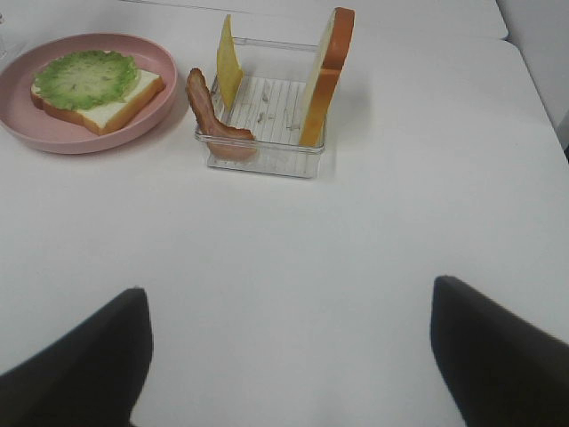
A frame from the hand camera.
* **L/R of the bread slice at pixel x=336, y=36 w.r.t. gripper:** right
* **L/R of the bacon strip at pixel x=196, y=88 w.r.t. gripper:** left
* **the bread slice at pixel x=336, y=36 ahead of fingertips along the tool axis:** 34 centimeters
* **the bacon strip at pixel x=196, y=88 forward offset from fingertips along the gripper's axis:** 35 centimeters
